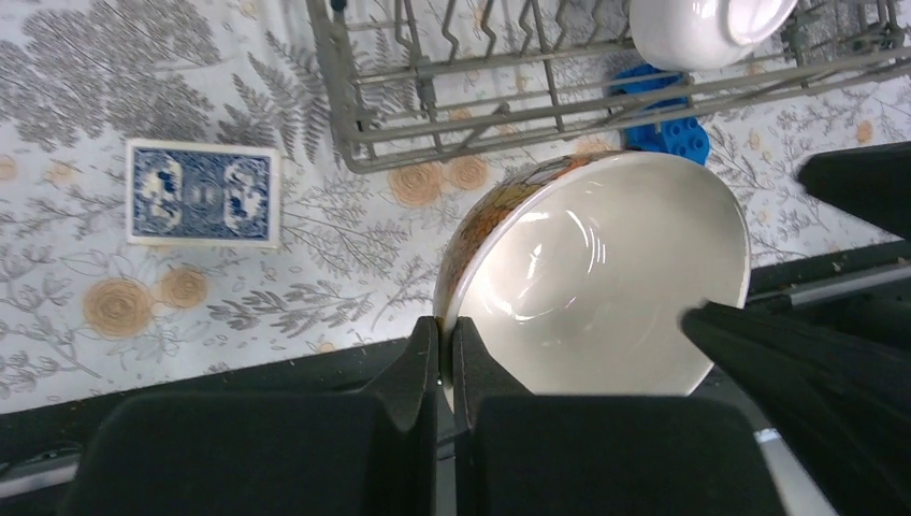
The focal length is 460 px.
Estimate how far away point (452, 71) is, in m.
0.341
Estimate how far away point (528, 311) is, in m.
0.200
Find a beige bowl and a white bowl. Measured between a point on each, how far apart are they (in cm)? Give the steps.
Beige bowl: pixel (598, 244), depth ≈ 19.3 cm
White bowl: pixel (694, 34), depth ≈ 27.2 cm
Offset across the image ≈ 15.2 cm
Depth offset = 27.2 - 19.3 = 7.9 cm
Distance = √(offset across the image² + depth offset²) = √(15.2² + 7.9²) = 17.1 cm
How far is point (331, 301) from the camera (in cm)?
33.0
